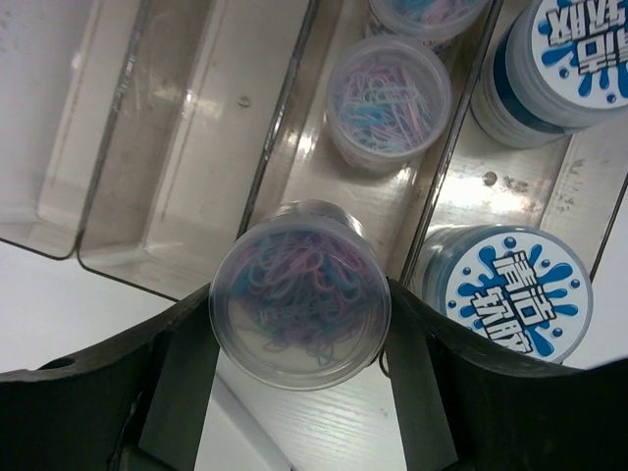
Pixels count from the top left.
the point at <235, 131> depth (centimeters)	24.2
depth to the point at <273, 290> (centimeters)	12.4
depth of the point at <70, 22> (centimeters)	24.9
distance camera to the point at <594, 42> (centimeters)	15.6
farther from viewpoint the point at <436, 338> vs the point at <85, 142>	point at <85, 142>
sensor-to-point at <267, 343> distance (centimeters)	12.6
